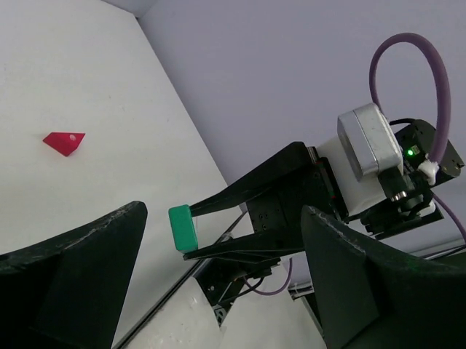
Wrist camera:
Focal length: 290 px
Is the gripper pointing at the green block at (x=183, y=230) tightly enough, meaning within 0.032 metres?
no

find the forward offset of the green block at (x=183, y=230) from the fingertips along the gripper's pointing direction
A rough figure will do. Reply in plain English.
Along the tool axis, the green block at (x=183, y=230) sits beyond the tool tip by 0.02 metres.

